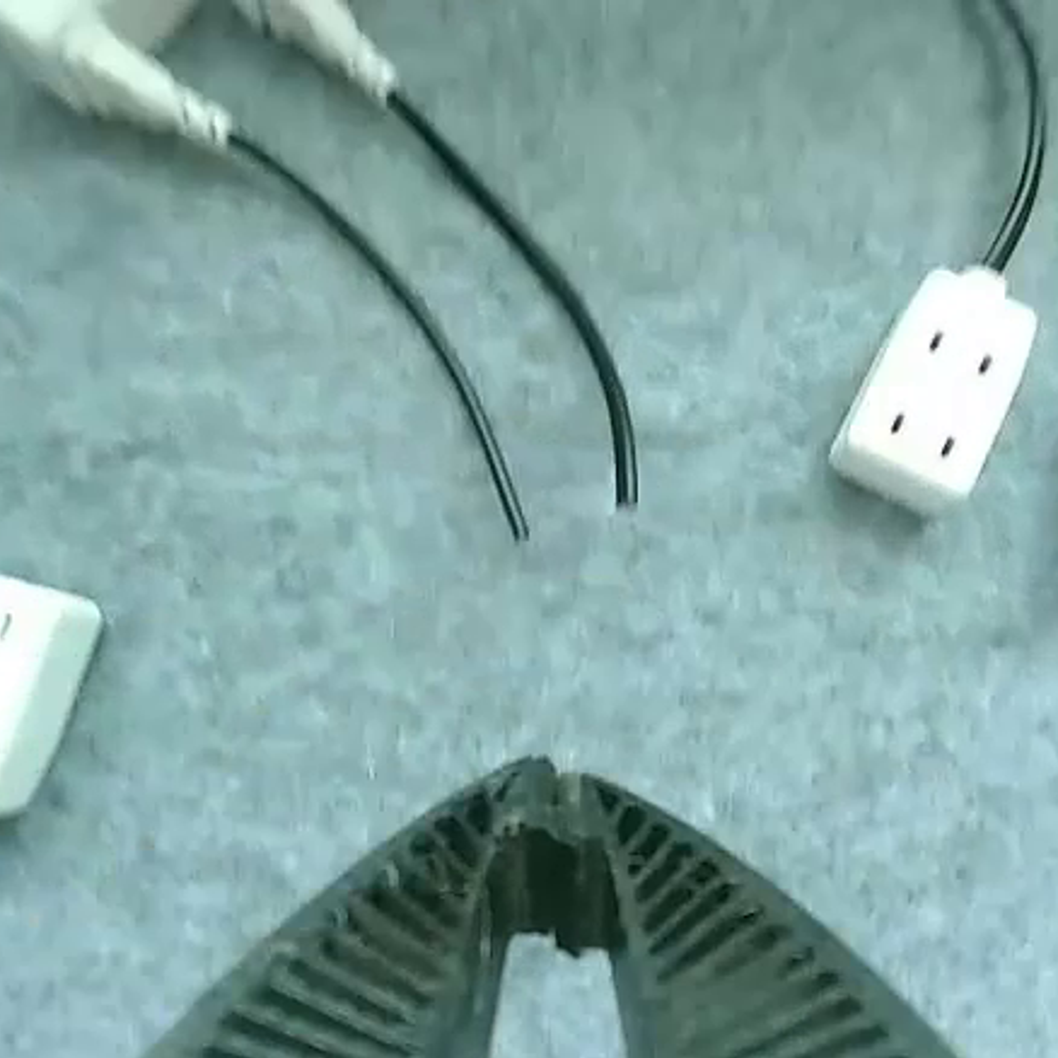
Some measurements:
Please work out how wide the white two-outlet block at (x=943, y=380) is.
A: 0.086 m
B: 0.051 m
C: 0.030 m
C

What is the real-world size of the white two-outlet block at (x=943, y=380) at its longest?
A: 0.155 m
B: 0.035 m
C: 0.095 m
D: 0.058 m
D

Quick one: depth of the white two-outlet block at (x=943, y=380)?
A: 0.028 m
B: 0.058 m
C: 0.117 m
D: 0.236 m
D

